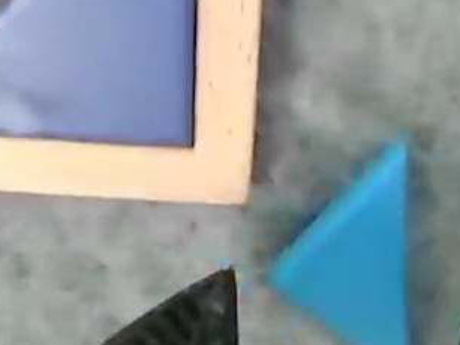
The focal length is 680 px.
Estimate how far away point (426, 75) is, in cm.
11.8
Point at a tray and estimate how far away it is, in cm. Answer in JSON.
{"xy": [228, 6], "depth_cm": 10.5}
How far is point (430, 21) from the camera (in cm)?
11.5
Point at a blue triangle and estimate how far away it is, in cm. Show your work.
Position in the image: (355, 267)
Opposite edges: (275, 260), (407, 255)
Size in pixels = sqrt((407 - 275)^2 + (260 - 255)^2) = 132 px
Physical size: about 2.4 cm
Depth = focal length * physical size / size in pixels = 680 * 2.4 / 132 = 12.4 cm
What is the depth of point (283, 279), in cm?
12.3
